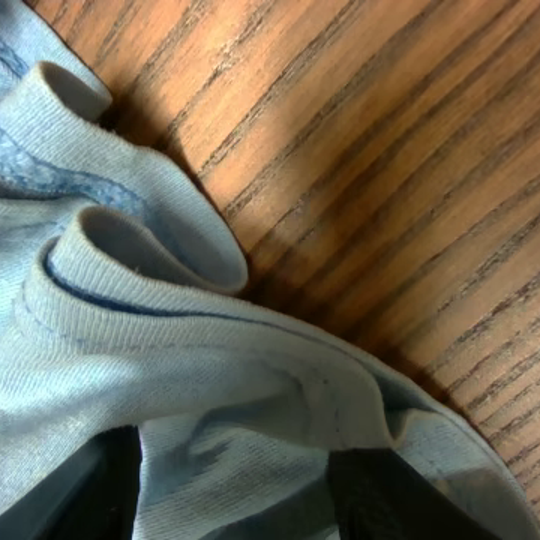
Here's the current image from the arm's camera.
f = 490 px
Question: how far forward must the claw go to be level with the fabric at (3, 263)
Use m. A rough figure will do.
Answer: In the pointing direction, the distance still to close between the jaws and the fabric at (3, 263) is 0.01 m.

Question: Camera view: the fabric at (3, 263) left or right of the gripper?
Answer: In this image, the fabric at (3, 263) sits on the gripper's left.

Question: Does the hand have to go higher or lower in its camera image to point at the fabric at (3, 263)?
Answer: For the fingers to point right at the fabric at (3, 263), the wrist-cam view says move up.

